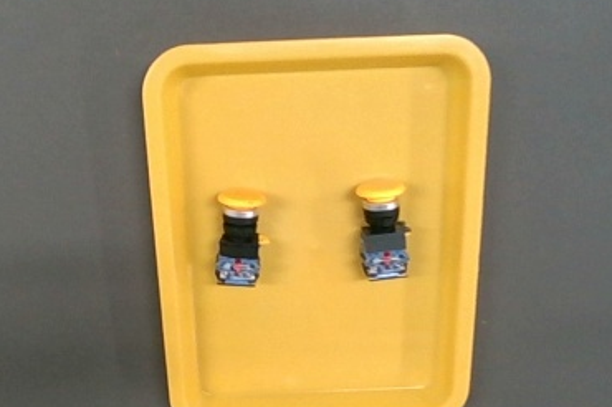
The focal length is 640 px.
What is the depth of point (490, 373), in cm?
59.1
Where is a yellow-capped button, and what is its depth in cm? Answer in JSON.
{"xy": [381, 191], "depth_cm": 50.7}
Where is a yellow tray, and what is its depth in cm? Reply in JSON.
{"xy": [321, 348], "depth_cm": 58.6}
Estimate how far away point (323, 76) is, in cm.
51.3
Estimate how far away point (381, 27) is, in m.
0.501
